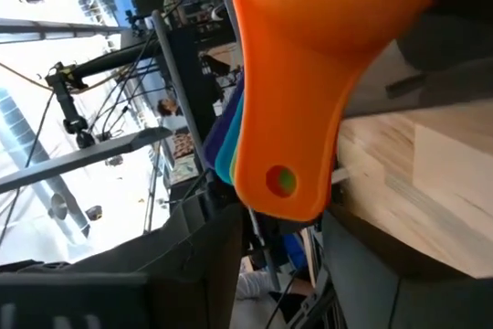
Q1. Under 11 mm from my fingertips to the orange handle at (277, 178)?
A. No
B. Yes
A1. A. No

